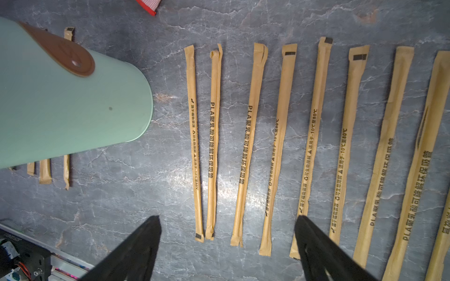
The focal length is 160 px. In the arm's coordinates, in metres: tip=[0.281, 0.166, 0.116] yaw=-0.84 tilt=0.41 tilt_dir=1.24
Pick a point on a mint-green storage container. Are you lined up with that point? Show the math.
Mint-green storage container: pixel (60, 102)
Where the gripper would land: (244, 172)
Error right in the picture ≈ -0.126 m
Error up in the picture ≈ 0.070 m
Picture right, in the arm's axes = (cos(yaw), sin(yaw)) = (cos(-0.84), sin(-0.84)) = (0.667, -0.745)
Picture up, in the arm's axes = (-sin(yaw), cos(yaw)) = (0.745, 0.667)
Move = error right × picture right + error up × picture up = -0.126 × (0.667, -0.745) + 0.070 × (0.745, 0.667) = (-0.032, 0.141) m
New position = tip + move = (0.281, 0.166) + (-0.032, 0.141) = (0.249, 0.307) m
Length of the move = √((-0.032)² + 0.141²) = 0.145 m
Lined up (within 0.02 m)? 0.145 ≥ 0.02, so no
